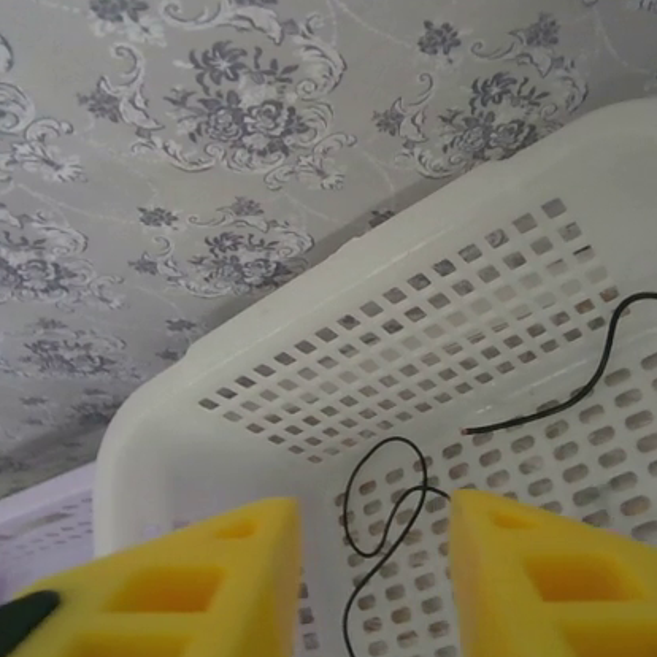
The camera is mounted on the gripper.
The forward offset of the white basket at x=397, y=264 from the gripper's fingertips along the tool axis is 13.1 cm.
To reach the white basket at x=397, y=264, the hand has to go right.
